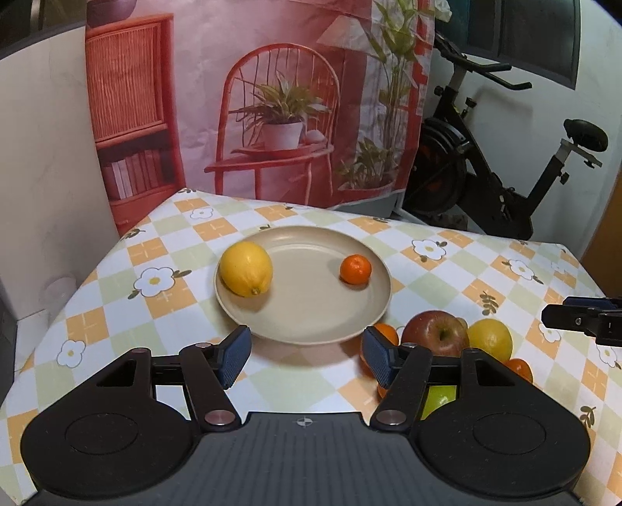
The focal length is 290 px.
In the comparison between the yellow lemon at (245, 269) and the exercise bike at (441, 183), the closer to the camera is the yellow lemon.
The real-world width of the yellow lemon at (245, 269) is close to 5.6 cm.
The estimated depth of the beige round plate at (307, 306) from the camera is 31.5 cm.
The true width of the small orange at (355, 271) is 3.7 cm.
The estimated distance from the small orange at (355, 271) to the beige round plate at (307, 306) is 6.9 cm.
